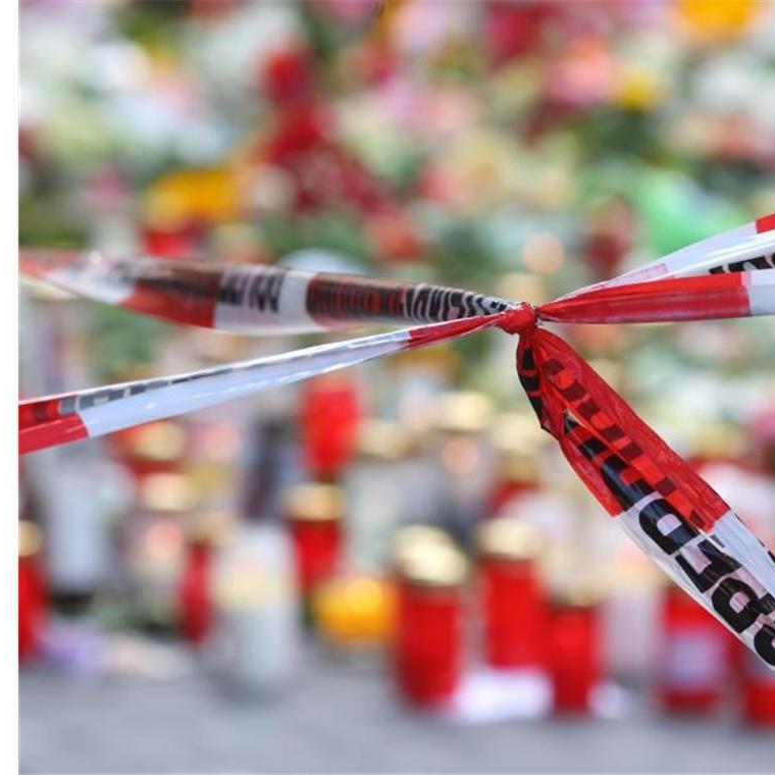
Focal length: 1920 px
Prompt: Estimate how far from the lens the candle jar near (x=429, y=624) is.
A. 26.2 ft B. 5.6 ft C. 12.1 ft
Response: B

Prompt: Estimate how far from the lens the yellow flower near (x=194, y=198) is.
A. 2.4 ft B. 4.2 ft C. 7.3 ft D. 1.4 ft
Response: C

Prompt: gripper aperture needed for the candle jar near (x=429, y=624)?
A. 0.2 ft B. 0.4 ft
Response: A

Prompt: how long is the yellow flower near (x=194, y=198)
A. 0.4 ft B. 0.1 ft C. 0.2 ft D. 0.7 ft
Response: A

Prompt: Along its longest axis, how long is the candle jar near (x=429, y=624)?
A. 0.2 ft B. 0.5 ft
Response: B

